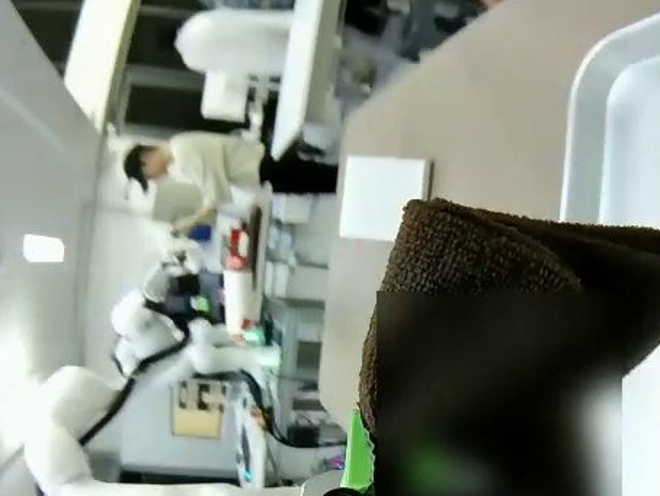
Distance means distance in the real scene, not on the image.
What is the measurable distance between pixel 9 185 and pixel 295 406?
2.560 meters

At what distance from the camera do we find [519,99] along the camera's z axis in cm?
47.8

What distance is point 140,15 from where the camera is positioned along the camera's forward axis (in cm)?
482.8

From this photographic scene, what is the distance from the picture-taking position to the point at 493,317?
0.333ft

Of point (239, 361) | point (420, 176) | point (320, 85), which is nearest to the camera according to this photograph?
point (420, 176)

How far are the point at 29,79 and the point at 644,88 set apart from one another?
4.006 m

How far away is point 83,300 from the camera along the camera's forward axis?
17.085 ft

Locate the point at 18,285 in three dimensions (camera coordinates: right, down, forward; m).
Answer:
(-2.360, 0.247, 3.546)

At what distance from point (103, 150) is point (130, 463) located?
3.253 metres

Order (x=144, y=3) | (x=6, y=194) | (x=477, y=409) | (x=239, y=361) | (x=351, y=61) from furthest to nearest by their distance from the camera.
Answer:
(x=144, y=3)
(x=351, y=61)
(x=6, y=194)
(x=239, y=361)
(x=477, y=409)

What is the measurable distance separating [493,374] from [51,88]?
455.2 cm

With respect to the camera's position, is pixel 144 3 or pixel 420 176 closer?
pixel 420 176

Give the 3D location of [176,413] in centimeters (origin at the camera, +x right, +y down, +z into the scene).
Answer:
(-94.0, 98.4, 302.8)

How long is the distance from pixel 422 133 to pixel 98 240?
515.7 centimetres

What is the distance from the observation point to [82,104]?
4651 mm

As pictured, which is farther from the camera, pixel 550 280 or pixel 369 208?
pixel 369 208

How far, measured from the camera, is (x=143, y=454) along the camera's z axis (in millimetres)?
5056

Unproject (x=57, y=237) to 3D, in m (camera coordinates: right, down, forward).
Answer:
(-2.468, -0.122, 4.400)

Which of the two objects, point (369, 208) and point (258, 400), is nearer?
point (369, 208)

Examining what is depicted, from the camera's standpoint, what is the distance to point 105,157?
5160mm

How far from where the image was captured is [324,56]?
187.5 centimetres

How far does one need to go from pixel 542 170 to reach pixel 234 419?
2929 mm

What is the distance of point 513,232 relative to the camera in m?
0.117
